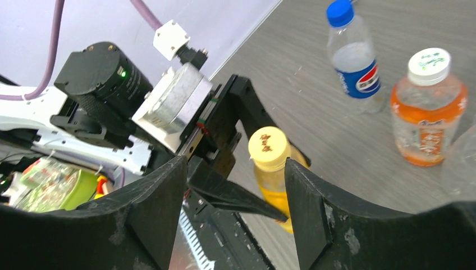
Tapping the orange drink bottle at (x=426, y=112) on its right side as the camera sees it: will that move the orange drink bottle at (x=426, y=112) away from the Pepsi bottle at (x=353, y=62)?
no

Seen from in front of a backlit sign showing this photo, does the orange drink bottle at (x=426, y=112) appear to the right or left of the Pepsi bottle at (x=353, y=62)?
right

